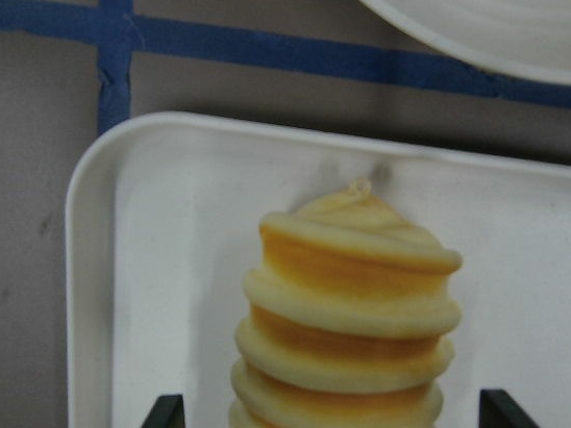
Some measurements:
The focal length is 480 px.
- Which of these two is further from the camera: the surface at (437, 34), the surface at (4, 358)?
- The surface at (4, 358) is the farther one.
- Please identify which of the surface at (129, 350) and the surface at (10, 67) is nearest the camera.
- The surface at (10, 67), I think.
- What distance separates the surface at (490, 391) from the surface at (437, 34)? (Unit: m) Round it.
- roughly 0.10 m
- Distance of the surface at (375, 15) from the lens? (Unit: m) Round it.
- The surface at (375, 15) sits about 0.14 m away.
